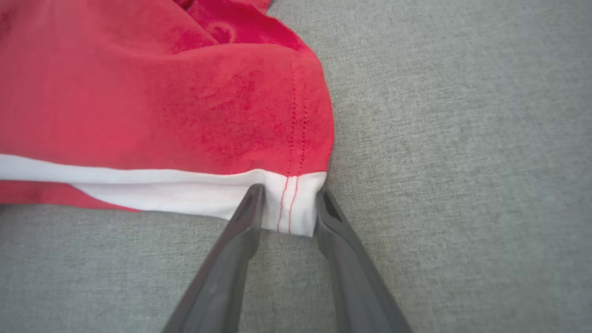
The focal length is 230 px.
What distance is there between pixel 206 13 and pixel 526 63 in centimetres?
17.6

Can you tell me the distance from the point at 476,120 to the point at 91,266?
200 millimetres

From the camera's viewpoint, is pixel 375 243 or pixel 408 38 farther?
pixel 408 38

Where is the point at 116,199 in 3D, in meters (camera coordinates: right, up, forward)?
(-0.097, -0.009, 0.120)

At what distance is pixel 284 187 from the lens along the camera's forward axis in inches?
4.21

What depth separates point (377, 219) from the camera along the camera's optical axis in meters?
0.095

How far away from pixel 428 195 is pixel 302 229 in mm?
55

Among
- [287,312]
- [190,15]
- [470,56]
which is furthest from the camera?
[190,15]

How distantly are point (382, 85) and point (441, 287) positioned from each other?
0.310ft

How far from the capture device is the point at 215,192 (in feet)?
0.375

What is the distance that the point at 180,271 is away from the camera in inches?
4.05

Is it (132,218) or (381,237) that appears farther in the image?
(132,218)

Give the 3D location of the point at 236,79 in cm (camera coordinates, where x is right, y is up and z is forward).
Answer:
(-2.8, 4.9, 10.6)

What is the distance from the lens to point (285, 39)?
128 mm

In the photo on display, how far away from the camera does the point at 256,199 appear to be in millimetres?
98

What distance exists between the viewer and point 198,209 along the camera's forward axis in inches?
4.53

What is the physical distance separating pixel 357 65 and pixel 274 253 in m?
0.105

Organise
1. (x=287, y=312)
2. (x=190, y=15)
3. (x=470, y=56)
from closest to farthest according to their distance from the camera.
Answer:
(x=287, y=312) → (x=470, y=56) → (x=190, y=15)

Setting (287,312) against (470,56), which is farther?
(470,56)

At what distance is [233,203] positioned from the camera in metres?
0.111

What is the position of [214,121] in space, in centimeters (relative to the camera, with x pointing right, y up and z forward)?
(-3.9, 2.9, 10.7)

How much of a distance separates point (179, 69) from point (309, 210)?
9.0 centimetres

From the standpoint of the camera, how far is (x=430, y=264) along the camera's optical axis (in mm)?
86
